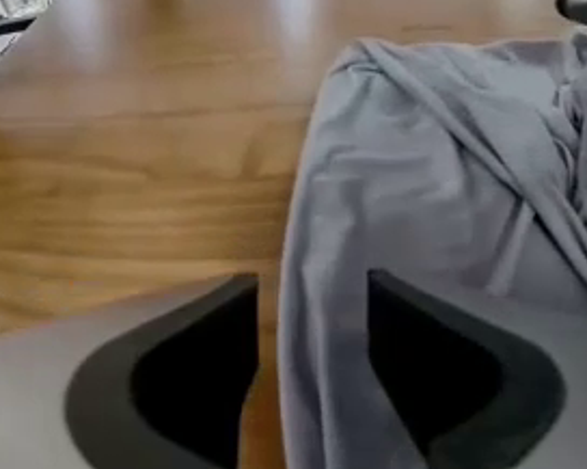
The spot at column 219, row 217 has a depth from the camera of 16.3 centimetres.
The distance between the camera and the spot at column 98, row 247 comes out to 15.6 centimetres.
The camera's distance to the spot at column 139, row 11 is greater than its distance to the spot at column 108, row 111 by 6.3 centimetres.
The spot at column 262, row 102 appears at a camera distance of 19.6 centimetres.
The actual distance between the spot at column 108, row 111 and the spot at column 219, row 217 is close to 12.0 centimetres.
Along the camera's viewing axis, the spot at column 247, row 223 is 16.1 centimetres out.
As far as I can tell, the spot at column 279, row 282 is 14.7 centimetres from the camera.
